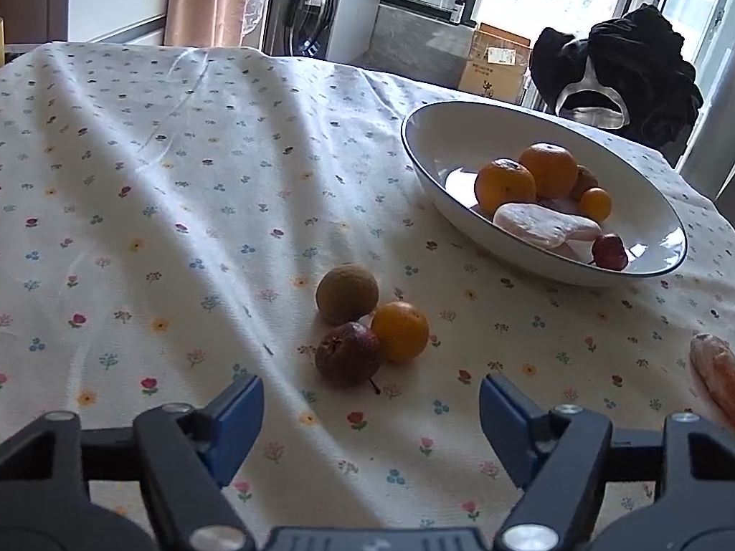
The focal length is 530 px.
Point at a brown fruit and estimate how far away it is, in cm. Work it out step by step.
Position in the image: (345, 292)
Opposite edges: (316, 301), (378, 287)
Span in the image = √((378 - 316)² + (301 - 287)²) = 64 px
Physical span ≈ 2.8 cm
Depth = focal length · physical span / span in the image = 530 · 2.8 / 64 = 23.2 cm
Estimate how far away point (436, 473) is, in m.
0.191
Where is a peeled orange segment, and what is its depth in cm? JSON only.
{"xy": [724, 382], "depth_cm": 24.7}
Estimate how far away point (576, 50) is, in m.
1.166
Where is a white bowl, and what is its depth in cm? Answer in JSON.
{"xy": [652, 208], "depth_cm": 35.8}
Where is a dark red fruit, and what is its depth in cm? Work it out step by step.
Position in the image: (348, 354)
Opposite edges: (325, 380), (372, 333)
Span in the image = √((372 - 325)² + (380 - 333)²) = 66 px
Physical span ≈ 2.7 cm
Depth = focal length · physical span / span in the image = 530 · 2.7 / 66 = 21.7 cm
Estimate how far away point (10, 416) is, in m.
0.160
